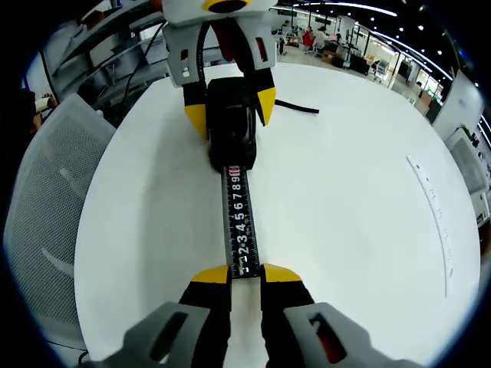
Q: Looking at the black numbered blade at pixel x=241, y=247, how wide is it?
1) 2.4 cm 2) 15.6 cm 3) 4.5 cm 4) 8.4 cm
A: 1) 2.4 cm
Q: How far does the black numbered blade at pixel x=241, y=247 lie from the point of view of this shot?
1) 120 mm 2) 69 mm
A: 1) 120 mm
